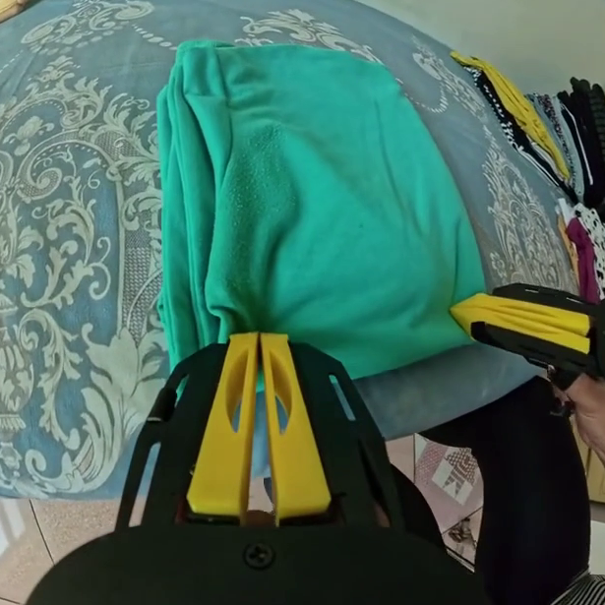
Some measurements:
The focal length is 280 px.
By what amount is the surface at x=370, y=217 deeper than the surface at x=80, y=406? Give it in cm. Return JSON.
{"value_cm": 7.3}
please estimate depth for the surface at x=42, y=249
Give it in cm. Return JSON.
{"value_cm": 14.9}
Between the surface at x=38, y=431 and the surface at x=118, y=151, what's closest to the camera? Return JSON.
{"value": "surface at x=38, y=431"}
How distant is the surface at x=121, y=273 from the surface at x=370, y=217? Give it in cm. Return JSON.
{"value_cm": 18.8}
